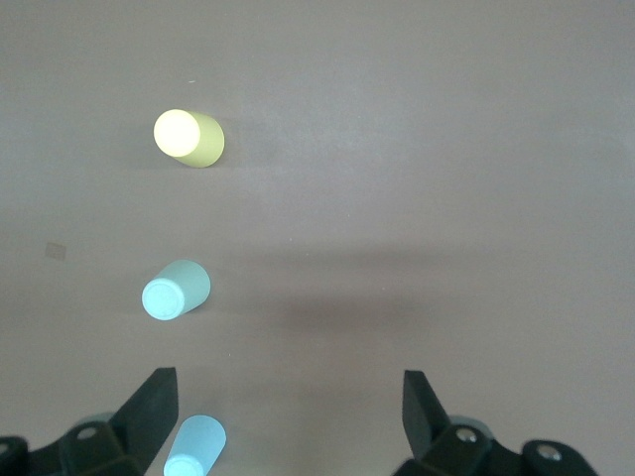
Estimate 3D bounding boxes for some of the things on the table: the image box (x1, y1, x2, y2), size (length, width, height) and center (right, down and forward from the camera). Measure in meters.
- pale yellow cylinder: [154, 109, 224, 168], [0.065, 0.064, 0.090], [-0.162, -0.126, 0.504] m
- light blue cylinder: [142, 260, 211, 320], [0.067, 0.065, 0.089], [-0.190, 0.068, 0.530] m

